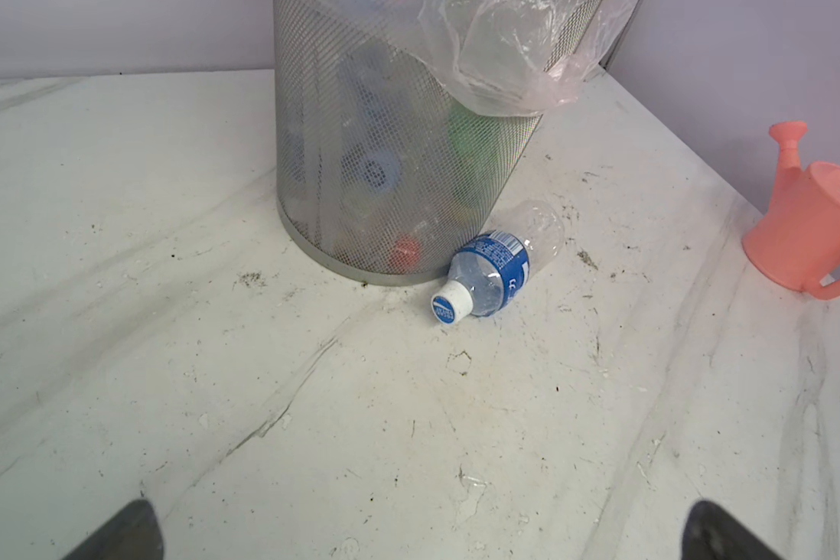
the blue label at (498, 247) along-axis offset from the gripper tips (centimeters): 34.4
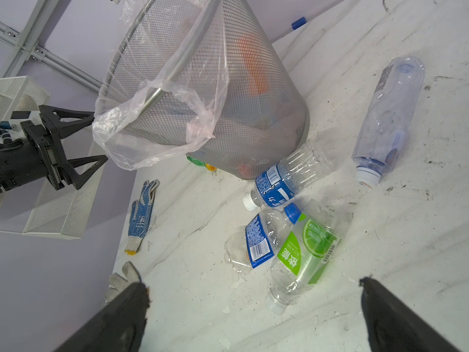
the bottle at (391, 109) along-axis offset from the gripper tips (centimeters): 24.7
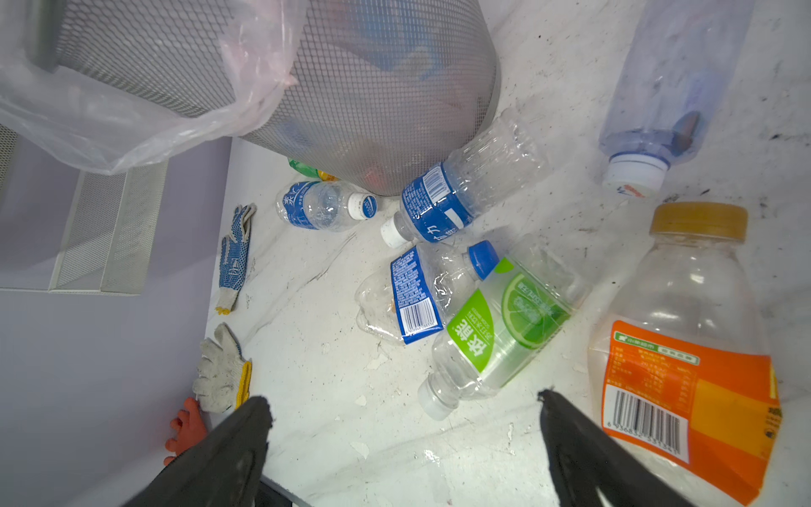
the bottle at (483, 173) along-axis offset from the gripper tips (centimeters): 17.0
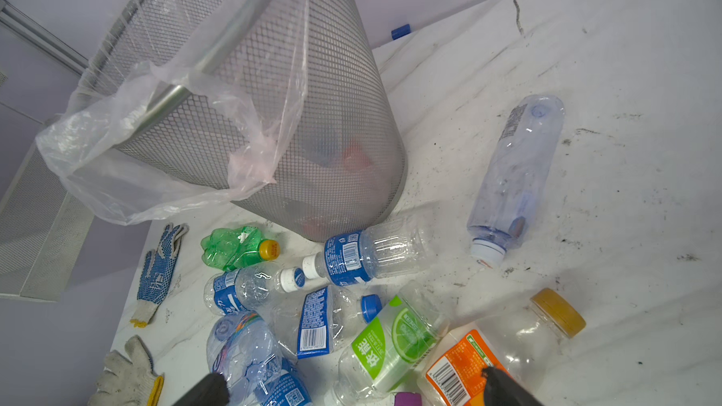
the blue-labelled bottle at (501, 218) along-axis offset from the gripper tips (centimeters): 18.3
